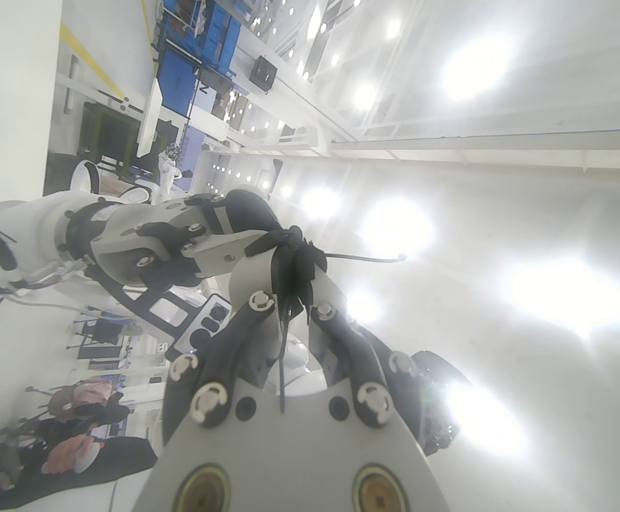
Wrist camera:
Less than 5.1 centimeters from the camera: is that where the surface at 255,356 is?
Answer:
No
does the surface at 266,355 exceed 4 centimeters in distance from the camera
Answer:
Yes
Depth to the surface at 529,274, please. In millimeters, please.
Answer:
2794 millimeters
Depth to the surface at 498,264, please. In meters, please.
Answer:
3.032 meters
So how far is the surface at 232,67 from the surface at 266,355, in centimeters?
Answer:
628.6 centimeters
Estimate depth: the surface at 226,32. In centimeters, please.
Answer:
418.8 centimeters
